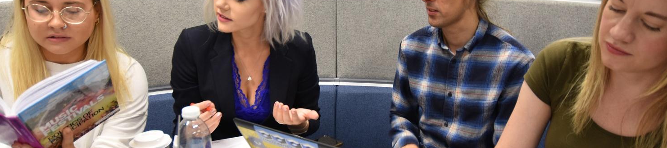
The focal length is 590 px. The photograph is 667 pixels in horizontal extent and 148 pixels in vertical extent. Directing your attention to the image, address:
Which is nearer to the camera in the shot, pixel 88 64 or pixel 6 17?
pixel 88 64

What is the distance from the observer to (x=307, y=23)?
261 centimetres

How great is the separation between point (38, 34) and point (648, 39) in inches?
58.3

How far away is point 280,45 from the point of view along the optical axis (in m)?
2.08

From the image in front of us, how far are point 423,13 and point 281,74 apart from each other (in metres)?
0.75

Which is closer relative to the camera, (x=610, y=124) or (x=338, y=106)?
(x=610, y=124)

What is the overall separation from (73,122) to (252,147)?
1.14ft

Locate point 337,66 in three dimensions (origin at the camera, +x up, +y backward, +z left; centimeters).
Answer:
(3, -270, -2)

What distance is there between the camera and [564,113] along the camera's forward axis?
139 cm

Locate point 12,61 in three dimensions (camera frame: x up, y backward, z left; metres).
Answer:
(0.03, -1.66, 0.89)

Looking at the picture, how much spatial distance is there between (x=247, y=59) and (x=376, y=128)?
78 centimetres

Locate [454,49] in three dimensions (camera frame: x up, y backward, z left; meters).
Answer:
(0.08, -1.93, -0.40)

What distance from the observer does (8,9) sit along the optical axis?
2.04 m

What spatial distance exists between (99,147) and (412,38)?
104cm

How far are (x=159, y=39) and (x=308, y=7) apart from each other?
0.64 m

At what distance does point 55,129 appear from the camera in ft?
3.71

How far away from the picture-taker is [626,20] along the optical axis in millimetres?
1135

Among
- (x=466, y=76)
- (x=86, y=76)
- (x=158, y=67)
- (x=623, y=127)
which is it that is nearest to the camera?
(x=86, y=76)

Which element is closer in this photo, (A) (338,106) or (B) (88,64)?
(B) (88,64)

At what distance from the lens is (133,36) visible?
7.88 ft

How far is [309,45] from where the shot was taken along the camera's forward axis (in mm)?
2143

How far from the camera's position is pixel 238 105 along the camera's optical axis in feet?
6.68

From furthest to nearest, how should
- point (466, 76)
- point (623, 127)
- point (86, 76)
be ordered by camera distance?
point (466, 76) → point (623, 127) → point (86, 76)
